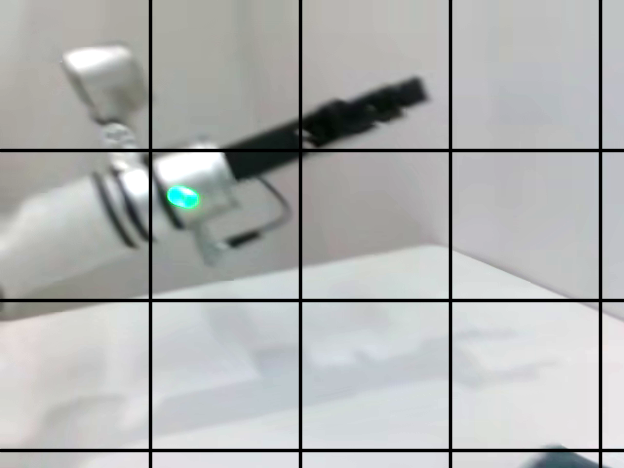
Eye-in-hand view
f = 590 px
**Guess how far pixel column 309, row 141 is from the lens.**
The depth is 20 in.

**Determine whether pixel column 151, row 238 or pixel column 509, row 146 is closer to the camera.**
Pixel column 151, row 238 is closer.

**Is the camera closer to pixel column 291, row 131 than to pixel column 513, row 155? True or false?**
True

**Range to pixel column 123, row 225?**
The camera is 18 in from pixel column 123, row 225.

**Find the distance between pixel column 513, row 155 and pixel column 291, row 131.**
My estimate is 11 in.

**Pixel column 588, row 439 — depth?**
It's 16 in away.

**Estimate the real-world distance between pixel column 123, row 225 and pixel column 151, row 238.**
I'd say 1 in.

